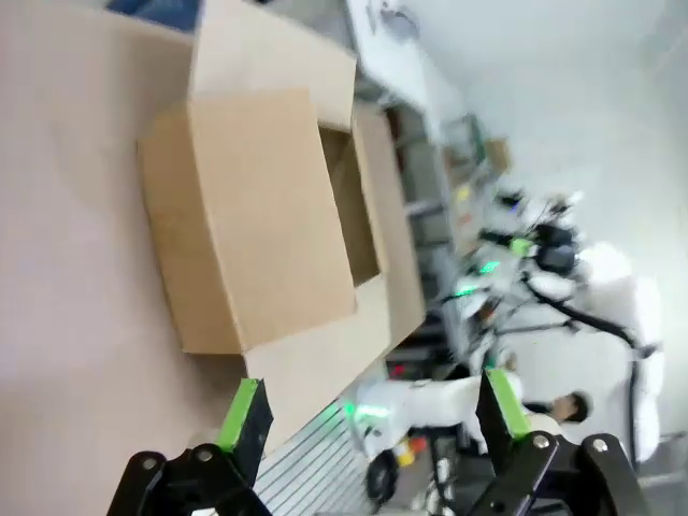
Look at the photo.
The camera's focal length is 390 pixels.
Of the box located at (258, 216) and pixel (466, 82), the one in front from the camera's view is the box located at (258, 216).
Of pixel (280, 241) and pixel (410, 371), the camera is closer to pixel (280, 241).
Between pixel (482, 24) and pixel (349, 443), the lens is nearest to pixel (349, 443).
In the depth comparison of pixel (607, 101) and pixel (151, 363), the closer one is pixel (151, 363).
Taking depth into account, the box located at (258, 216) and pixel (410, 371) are 191 centimetres apart.
